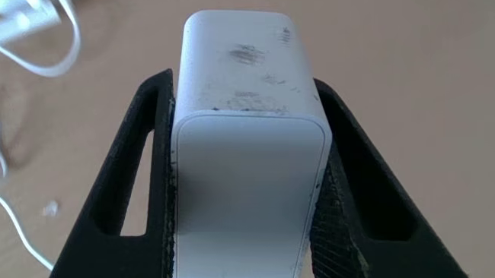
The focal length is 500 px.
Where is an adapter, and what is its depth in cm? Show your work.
Position in the image: (247, 164)
Opposite edges: (173, 159), (327, 159)
Size in the image = 327 - 173 = 154 px
Actual size: about 3.0 cm
Depth = focal length * actual size / size in the image = 500 * 3.0 / 154 = 9.7 cm
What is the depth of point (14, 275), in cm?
33.5
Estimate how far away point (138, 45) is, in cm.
39.8
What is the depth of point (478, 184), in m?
0.392
